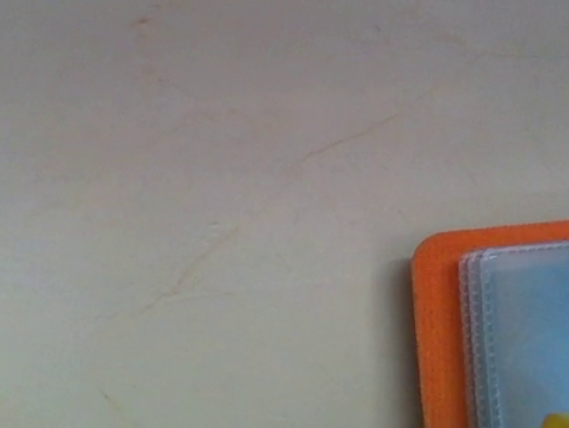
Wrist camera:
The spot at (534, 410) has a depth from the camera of 5 in.
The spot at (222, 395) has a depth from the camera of 5 in.
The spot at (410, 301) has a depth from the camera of 5 in.
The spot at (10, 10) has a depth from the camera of 4 in.
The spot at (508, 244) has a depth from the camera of 5 in.
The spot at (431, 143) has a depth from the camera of 5 in.
